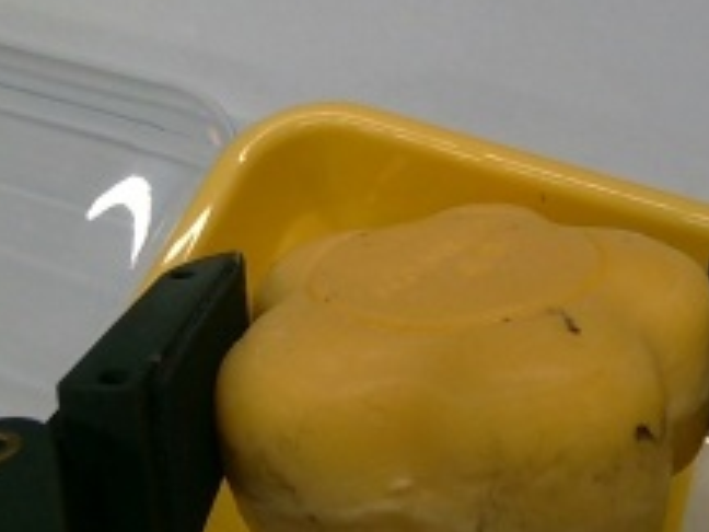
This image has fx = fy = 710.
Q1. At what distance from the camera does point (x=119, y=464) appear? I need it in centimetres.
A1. 7.0 cm

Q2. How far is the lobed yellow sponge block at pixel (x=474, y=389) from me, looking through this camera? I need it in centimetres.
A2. 7.0 cm

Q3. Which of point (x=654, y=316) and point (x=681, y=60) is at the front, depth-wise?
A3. point (x=654, y=316)

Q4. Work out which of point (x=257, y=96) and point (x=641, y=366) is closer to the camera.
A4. point (x=641, y=366)

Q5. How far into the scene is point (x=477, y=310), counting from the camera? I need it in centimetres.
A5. 7.7 cm

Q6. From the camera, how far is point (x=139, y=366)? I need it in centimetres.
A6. 7.1 cm

